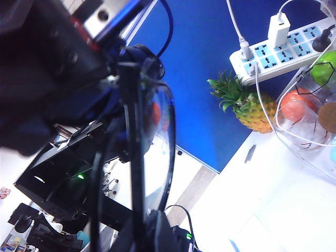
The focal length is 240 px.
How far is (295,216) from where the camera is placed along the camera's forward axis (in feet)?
1.540

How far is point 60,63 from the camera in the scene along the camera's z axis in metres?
0.118

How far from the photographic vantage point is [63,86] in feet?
0.360

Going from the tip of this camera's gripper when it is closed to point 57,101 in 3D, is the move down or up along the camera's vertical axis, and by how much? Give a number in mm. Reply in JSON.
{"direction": "up", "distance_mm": 48}

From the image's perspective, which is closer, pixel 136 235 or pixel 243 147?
pixel 136 235

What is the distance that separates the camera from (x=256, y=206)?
56.4 centimetres

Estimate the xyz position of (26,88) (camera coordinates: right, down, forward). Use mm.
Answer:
(-61, -15, 101)

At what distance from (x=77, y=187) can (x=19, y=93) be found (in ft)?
1.077

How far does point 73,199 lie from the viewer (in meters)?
0.392

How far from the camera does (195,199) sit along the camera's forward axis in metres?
2.267

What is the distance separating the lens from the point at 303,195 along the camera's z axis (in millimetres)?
481

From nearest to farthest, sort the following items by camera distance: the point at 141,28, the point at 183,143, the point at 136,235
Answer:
the point at 136,235
the point at 141,28
the point at 183,143

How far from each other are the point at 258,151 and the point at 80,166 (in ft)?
1.614

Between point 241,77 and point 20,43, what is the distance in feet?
1.870

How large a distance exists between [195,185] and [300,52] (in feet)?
6.416

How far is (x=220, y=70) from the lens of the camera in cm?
66.5

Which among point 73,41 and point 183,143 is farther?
point 183,143

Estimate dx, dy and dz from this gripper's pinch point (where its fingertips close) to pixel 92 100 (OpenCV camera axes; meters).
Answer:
(-0.031, -0.050, 0.025)

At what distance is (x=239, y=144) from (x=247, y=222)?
24.3 cm

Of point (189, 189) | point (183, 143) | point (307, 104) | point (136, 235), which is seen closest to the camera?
point (136, 235)

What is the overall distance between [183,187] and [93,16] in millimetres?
2555

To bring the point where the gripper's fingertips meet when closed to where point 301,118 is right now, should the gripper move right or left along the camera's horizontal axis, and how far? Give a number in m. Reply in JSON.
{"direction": "right", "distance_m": 0.294}

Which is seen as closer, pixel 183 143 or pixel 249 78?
pixel 249 78

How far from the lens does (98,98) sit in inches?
4.82

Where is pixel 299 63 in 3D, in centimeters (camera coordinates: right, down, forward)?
(31.7, -15.2, 58.9)

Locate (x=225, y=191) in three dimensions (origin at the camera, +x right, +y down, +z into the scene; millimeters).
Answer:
(156, 190, 686)

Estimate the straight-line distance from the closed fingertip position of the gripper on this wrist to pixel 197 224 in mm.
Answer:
679
